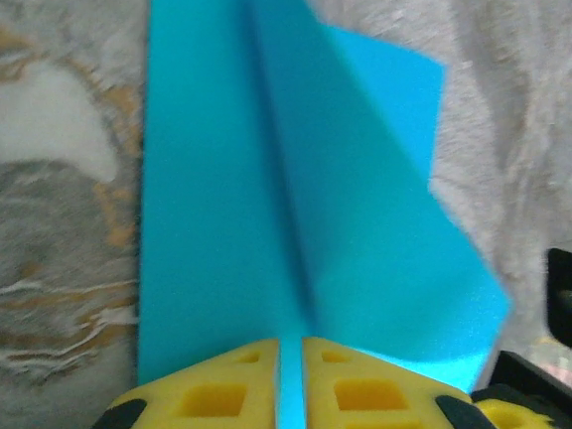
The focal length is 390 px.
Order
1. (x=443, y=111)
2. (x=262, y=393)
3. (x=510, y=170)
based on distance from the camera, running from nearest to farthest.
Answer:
(x=262, y=393), (x=443, y=111), (x=510, y=170)

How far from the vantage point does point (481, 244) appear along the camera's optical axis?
0.176 meters

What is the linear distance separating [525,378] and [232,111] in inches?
6.74

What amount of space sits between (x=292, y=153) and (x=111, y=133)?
40 millimetres

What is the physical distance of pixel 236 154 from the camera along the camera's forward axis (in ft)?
0.284

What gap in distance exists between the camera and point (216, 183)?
8.4 centimetres

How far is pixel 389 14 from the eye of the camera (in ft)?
0.381

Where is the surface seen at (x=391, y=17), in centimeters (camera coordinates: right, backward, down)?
(3.2, -11.7, -6.0)

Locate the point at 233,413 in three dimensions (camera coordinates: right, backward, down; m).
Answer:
(-0.010, -0.071, 0.036)

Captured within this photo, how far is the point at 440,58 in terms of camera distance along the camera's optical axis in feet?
0.448

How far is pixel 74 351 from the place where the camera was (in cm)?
7.0

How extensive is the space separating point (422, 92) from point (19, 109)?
0.113m

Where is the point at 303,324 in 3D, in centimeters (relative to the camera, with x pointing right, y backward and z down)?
(0.4, -10.1, 2.8)

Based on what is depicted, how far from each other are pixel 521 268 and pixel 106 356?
0.700 ft

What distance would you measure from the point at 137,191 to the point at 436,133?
10.7 cm

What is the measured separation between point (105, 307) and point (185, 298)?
0.052 ft

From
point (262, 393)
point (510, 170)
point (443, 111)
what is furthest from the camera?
point (510, 170)

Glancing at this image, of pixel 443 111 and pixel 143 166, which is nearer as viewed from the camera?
pixel 143 166

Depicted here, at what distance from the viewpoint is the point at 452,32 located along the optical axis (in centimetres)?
14.0

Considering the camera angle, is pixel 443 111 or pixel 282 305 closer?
pixel 282 305

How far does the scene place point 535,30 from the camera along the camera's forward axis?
0.615ft

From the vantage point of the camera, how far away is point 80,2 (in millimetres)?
64

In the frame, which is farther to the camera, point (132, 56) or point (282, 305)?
point (282, 305)
